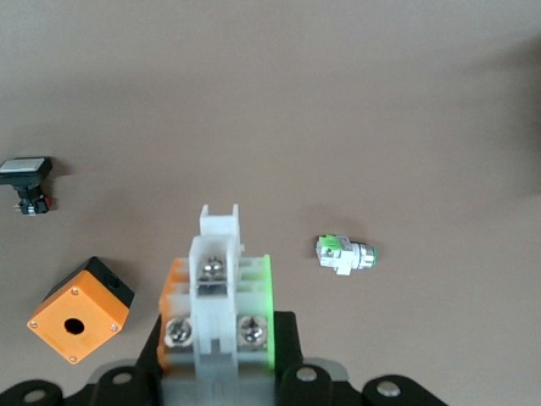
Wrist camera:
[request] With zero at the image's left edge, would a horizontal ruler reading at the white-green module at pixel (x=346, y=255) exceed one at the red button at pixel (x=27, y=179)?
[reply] yes
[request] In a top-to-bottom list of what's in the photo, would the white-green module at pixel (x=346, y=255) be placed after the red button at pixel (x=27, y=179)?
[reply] yes
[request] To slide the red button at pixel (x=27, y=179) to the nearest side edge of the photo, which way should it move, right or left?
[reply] left
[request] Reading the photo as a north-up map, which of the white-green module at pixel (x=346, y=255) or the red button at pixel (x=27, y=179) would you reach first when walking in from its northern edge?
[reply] the red button
